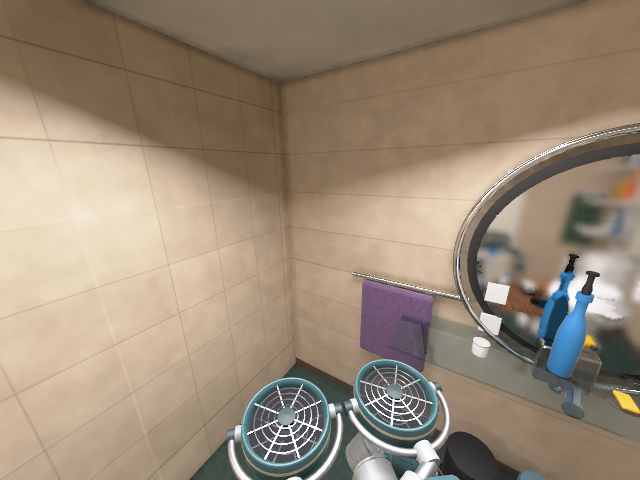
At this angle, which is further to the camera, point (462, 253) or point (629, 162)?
point (462, 253)

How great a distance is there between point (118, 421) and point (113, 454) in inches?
6.66

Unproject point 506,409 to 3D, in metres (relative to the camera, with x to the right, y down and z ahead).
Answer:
(1.177, 1.069, 1.476)

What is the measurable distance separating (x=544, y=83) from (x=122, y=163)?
1903 mm

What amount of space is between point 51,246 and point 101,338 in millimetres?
457

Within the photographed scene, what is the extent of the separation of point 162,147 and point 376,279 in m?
1.486

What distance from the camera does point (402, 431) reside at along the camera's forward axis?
0.586 meters

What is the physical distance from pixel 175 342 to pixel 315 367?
1.449m

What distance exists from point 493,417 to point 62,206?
8.429ft

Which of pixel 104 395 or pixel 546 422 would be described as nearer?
pixel 104 395

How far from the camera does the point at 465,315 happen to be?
1464 mm

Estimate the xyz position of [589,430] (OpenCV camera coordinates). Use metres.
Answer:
(1.466, 1.036, 1.272)

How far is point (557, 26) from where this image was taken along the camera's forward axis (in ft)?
3.202

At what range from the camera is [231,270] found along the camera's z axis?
1617 mm

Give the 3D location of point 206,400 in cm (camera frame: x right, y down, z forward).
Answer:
(-77.5, 109.6, 159.7)

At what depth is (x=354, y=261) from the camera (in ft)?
5.894

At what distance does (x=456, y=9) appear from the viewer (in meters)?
0.960

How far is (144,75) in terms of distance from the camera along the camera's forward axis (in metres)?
1.057

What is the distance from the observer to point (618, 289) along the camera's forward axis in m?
1.035

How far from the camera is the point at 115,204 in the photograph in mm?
1036

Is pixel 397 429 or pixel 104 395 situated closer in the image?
pixel 397 429

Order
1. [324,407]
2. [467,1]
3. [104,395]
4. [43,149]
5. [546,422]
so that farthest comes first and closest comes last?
[546,422]
[104,395]
[467,1]
[43,149]
[324,407]

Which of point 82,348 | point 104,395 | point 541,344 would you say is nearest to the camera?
point 82,348
